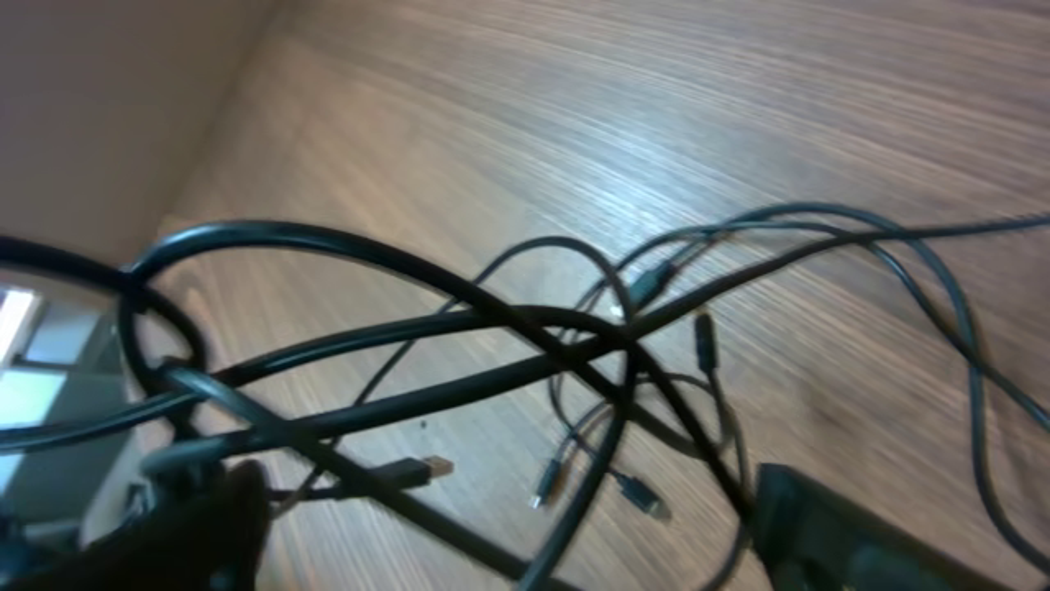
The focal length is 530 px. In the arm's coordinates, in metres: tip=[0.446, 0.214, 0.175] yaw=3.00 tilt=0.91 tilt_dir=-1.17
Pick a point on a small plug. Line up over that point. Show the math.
Small plug: pixel (635, 491)
Spot straight below the gripper: (747, 477)
Gap right in the picture ~ -0.055 m
Gap up in the picture ~ -0.007 m
Picture right, in the arm's axes = (cos(yaw), sin(yaw)) = (cos(3.00), sin(3.00)) = (-0.990, 0.141)
Picture up, in the arm's axes = (-sin(yaw), cos(yaw)) = (-0.141, -0.990)
Move = gap right * picture right + gap up * picture up = -0.055 * (-0.990, 0.141) + (-0.007) * (-0.141, -0.990) = (0.055, -0.001) m
Goal = tip + move = (0.446, 0.214) + (0.055, -0.001) = (0.501, 0.213) m
Length of the move = sqrt(0.055**2 + (-0.001)**2) = 0.055 m
Lined up to begin with (within 0.02 m)? 0.055 >= 0.02, so no
